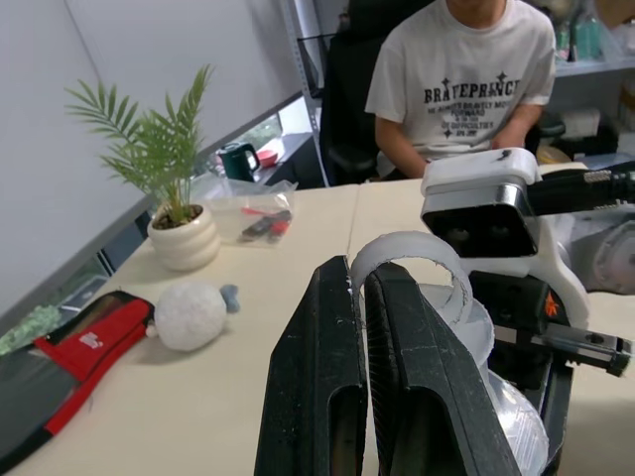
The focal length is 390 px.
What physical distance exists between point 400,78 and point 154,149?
0.717 meters

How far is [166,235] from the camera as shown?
1.784 ft

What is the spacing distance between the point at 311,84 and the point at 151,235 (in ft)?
3.937

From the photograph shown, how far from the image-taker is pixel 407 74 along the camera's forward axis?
3.247 feet

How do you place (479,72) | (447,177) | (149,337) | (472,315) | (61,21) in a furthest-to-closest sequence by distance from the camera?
1. (479,72)
2. (61,21)
3. (149,337)
4. (447,177)
5. (472,315)

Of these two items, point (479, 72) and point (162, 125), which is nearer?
point (162, 125)

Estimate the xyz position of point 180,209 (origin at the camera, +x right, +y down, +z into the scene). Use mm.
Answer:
(-201, -46, 572)

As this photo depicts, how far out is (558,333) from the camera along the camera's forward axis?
0.155m

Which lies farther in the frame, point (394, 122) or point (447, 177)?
point (394, 122)

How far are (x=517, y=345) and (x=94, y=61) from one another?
947 mm

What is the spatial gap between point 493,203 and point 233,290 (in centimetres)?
35.0

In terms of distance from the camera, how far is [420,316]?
7.3cm

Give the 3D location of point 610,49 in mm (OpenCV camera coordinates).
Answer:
(985, -649, 1303)

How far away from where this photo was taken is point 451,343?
6.8cm

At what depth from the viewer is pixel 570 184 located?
0.143m

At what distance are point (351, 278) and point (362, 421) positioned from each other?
3.3 centimetres

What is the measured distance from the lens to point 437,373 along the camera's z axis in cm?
6.2

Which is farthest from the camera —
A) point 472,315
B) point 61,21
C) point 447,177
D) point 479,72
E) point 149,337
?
point 479,72

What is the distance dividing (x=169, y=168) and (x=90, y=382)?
27.3 centimetres

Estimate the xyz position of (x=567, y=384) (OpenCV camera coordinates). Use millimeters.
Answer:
(103, 59, 160)

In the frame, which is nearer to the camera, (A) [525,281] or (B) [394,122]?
(A) [525,281]

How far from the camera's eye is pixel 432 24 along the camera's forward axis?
944 millimetres

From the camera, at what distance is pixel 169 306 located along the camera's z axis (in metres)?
0.420
